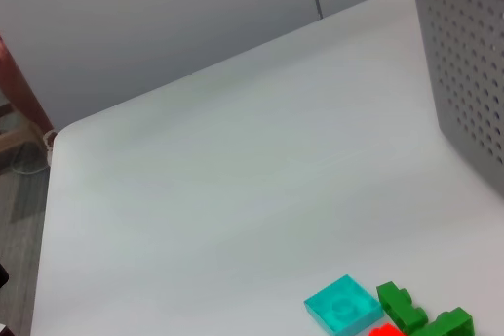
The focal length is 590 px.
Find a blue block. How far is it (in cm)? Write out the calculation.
Position in the image: (342, 307)
Opposite edges: (320, 324), (367, 293)
Size in pixels = √((367 - 320)² + (324 - 293)²) = 56 px
True size ≈ 3.2 cm
Distance = focal length · true size / size in pixels = 590 · 3.2 / 56 = 33.7 cm
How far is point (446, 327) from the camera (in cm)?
29.9
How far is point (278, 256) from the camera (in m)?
0.40
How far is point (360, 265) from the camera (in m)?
0.37
